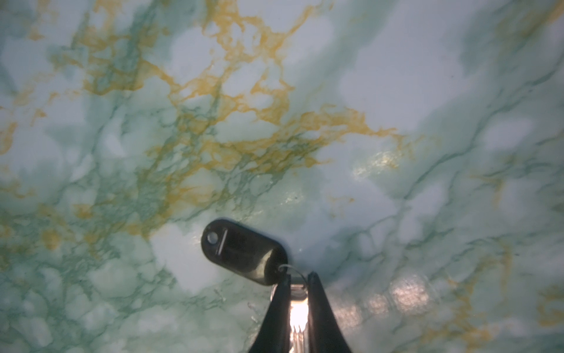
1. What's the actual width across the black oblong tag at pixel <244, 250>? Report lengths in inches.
I'd put it at 0.9 in.
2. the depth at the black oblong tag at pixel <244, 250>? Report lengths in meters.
Approximately 0.102 m.
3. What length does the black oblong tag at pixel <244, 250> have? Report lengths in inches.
Best guess, 1.8 in.
